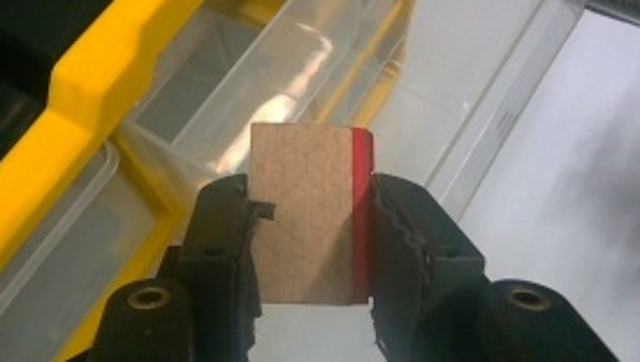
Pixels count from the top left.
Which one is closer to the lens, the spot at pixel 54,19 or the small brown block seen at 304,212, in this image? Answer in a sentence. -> Between the spot at pixel 54,19 and the small brown block seen at 304,212, the one closer to the camera is the small brown block seen at 304,212.
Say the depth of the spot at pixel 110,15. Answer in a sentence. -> In camera coordinates, the spot at pixel 110,15 has a depth of 13.5 centimeters.
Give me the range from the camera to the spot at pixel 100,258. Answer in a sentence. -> The spot at pixel 100,258 appears at a camera distance of 18.5 centimeters.
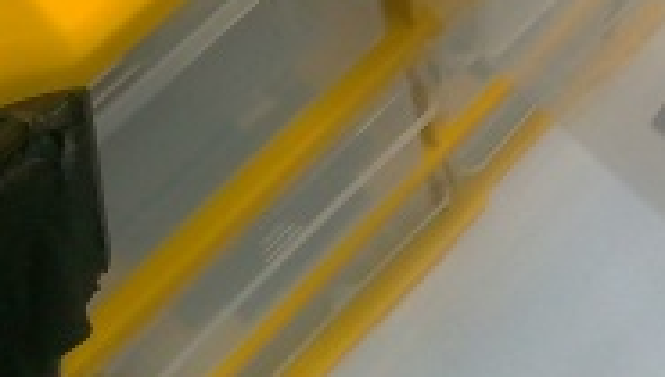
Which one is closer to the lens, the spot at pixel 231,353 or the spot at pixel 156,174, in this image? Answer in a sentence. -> Between the spot at pixel 231,353 and the spot at pixel 156,174, the one closer to the camera is the spot at pixel 156,174.
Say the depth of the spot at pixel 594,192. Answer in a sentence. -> In camera coordinates, the spot at pixel 594,192 has a depth of 38.3 centimeters.
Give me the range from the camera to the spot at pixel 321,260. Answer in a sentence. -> The spot at pixel 321,260 appears at a camera distance of 26.9 centimeters.
